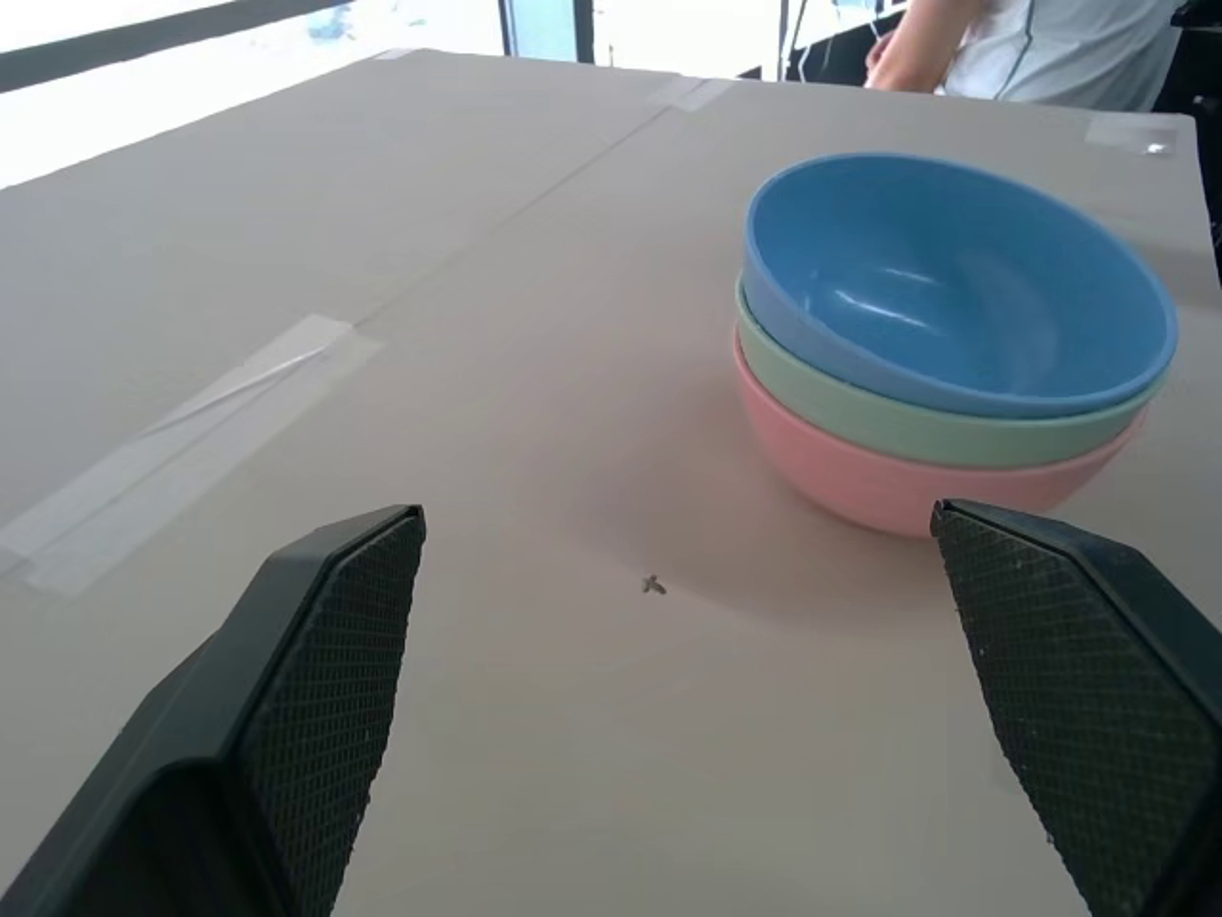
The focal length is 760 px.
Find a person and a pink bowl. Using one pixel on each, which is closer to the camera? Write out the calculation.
Person: at (1012, 42), depth ≈ 88.7 cm
Pink bowl: at (869, 480), depth ≈ 23.4 cm
Comparison: 23.4 < 88.7
Closer: pink bowl
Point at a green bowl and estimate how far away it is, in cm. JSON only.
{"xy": [917, 419], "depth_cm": 21.0}
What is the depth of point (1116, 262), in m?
0.254
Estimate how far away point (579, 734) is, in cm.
22.1
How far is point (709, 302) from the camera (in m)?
0.399
